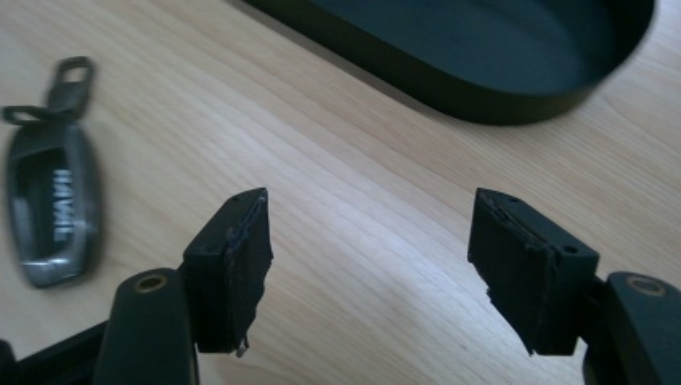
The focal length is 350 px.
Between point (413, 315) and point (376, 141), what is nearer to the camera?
point (413, 315)

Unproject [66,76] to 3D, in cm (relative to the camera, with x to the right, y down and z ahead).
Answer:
(-16.5, -7.0, 20.9)

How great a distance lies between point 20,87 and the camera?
208 mm

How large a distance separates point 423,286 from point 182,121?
15.8 cm

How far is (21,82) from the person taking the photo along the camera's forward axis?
209 millimetres

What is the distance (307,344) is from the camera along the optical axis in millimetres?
155

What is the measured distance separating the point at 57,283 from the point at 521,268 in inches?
7.36

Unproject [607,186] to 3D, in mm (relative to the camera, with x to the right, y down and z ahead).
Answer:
(139, -3, 180)

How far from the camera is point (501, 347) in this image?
0.154 metres

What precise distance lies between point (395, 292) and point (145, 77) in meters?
0.190

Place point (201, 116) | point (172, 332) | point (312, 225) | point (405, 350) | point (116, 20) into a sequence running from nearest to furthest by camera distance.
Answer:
point (172, 332)
point (405, 350)
point (312, 225)
point (201, 116)
point (116, 20)

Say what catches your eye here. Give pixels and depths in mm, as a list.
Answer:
- fob (52, 204): 164 mm

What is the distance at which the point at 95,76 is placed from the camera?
210 millimetres

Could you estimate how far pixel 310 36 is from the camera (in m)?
0.215

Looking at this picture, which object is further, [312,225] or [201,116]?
[201,116]

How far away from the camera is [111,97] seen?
204mm

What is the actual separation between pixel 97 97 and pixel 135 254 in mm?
102

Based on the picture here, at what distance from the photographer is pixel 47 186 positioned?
166 millimetres
